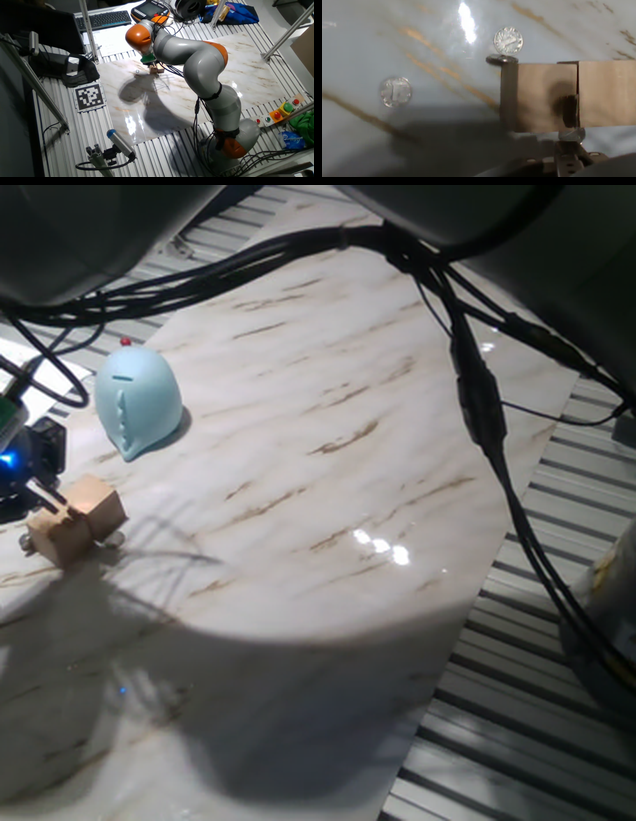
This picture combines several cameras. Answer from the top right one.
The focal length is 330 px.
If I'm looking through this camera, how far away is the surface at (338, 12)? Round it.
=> 0.26 metres.
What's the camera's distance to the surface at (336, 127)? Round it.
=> 0.27 metres.
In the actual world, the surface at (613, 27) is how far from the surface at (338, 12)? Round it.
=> 0.23 metres.
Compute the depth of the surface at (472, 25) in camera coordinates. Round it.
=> 0.28 metres.
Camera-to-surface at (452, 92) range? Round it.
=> 0.28 metres.
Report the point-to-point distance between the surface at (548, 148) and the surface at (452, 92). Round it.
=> 0.10 metres.
